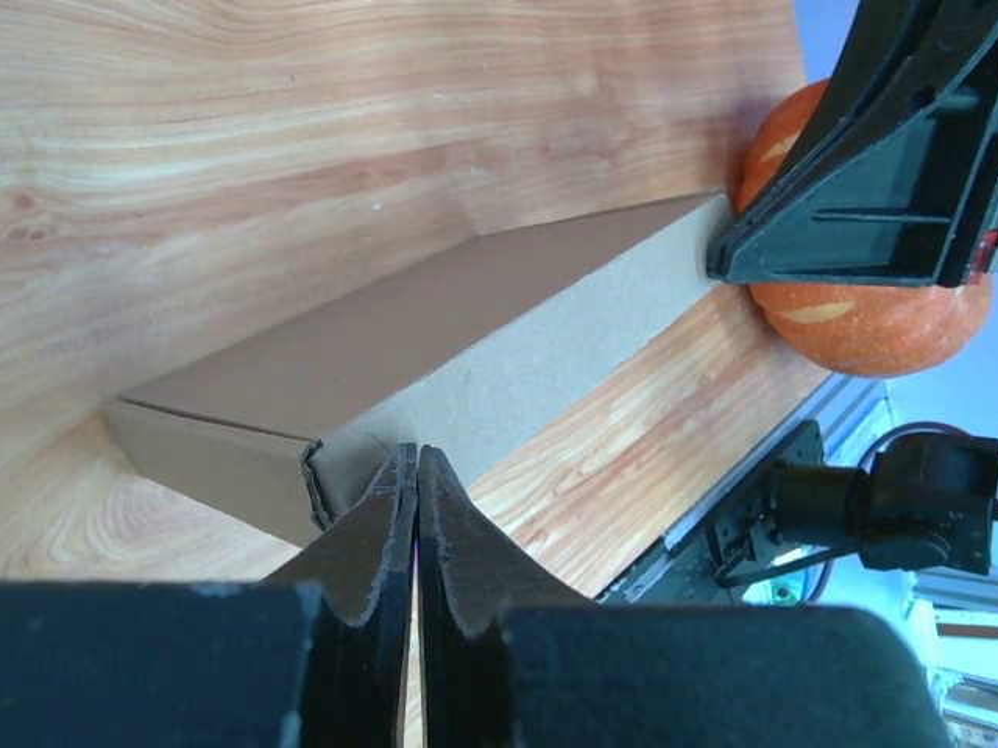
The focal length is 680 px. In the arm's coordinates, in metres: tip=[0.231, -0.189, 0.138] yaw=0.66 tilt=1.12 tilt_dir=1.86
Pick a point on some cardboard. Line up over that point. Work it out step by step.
Cardboard: pixel (443, 359)
Going straight down, the gripper lands at: (199, 453)
Error right in the picture ≈ 0.014 m
Error up in the picture ≈ 0.025 m
Picture right, in the arm's axes = (cos(yaw), sin(yaw)) = (cos(0.66), sin(0.66)) = (0.790, 0.613)
Picture up, in the arm's axes = (-sin(yaw), cos(yaw)) = (-0.613, 0.790)
Move = error right × picture right + error up × picture up = 0.014 × (0.790, 0.613) + 0.025 × (-0.613, 0.790) = (-0.004, 0.028) m
New position = tip + move = (0.231, -0.189) + (-0.004, 0.028) = (0.227, -0.161) m
Length of the move = √((-0.004)² + 0.028²) = 0.028 m
Lined up to begin with (within 0.02 m)? 0.028 ≥ 0.02, so no
